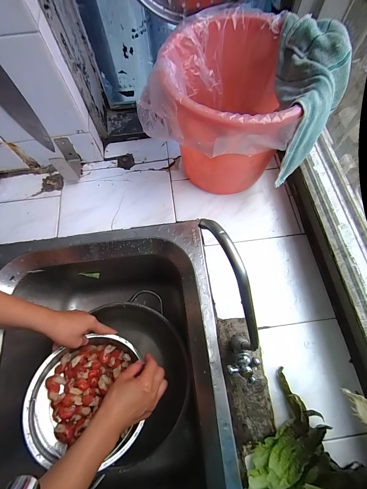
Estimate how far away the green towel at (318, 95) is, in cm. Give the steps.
Edges: (297, 14), (277, 188)
Physical size ≈ 24.0 cm
Size in the image = √((297 - 277)² + (188 - 14)²) = 175 px
Focal length ≈ 230 px
Distance = focal length × physical size / size in the image = 230 × 24.0 / 175 = 31.5 cm
